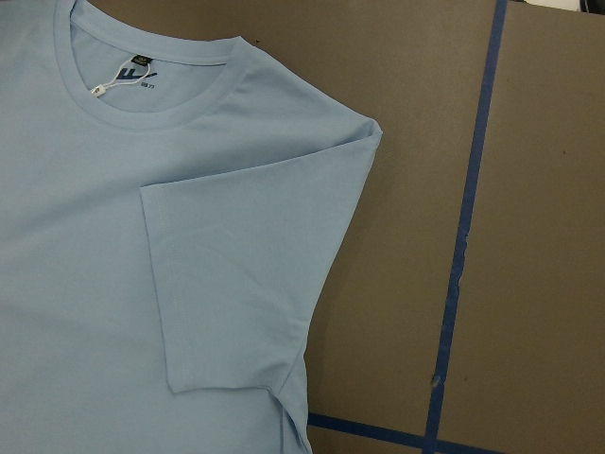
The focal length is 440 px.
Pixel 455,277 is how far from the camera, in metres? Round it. 0.37
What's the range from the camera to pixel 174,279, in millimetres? 377
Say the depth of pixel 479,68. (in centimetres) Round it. 40
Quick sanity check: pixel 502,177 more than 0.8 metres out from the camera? No.
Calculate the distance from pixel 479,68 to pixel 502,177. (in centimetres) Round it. 10
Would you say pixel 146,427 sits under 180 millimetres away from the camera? No.
